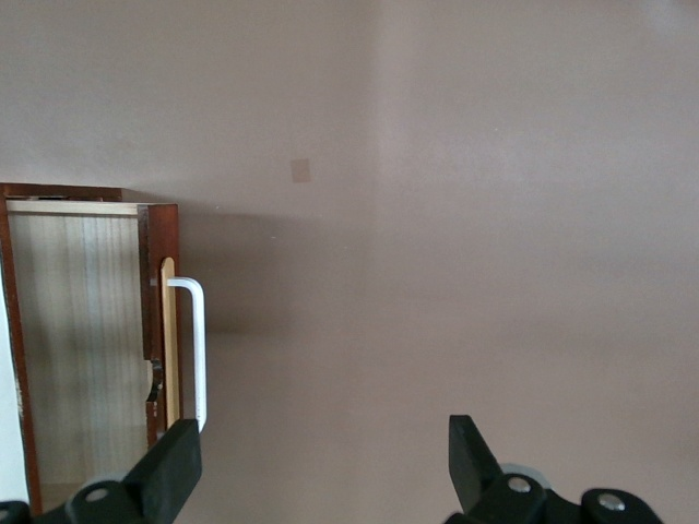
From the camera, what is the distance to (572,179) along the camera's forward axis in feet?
1.858

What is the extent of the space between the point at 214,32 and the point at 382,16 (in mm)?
206

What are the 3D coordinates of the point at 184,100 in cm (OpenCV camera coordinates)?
(-21.0, -20.8, 52.4)

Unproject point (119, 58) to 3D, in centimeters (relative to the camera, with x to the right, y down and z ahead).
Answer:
(-28.4, -25.5, 51.1)

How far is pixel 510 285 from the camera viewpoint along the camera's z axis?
59.0cm

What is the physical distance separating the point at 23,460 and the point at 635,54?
0.808m

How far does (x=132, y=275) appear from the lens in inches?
16.29

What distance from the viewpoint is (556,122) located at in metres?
0.551

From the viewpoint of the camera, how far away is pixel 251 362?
0.593 metres

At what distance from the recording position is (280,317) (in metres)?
0.582

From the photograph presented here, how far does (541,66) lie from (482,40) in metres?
0.083

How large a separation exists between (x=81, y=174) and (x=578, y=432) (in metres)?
0.787

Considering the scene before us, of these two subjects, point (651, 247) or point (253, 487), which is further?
point (253, 487)

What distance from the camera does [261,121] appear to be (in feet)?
1.748

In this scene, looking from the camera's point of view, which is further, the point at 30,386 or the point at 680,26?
the point at 680,26

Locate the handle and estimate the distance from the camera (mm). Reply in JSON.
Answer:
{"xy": [200, 348], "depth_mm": 428}

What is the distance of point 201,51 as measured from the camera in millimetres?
515

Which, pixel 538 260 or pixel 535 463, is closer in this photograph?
pixel 538 260
